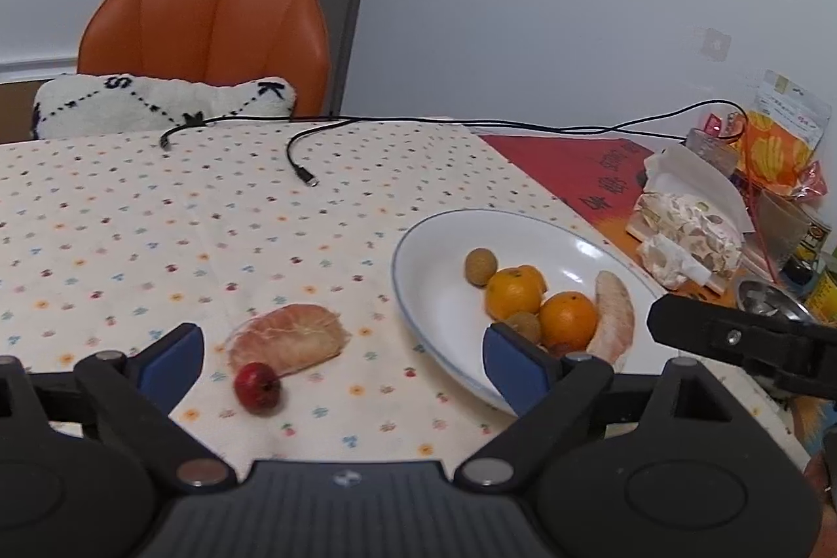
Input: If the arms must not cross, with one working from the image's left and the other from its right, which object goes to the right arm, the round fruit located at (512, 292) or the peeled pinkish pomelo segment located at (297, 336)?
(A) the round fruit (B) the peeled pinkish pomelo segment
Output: A
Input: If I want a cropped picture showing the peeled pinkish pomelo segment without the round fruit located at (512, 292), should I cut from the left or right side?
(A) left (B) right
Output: B
